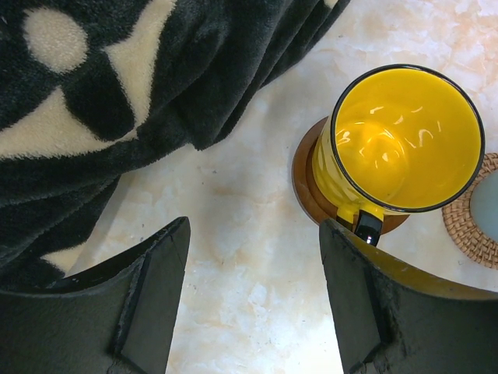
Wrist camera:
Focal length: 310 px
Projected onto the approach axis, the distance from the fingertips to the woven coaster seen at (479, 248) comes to 4cm.
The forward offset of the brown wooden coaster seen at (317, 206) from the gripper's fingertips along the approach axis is 7cm.
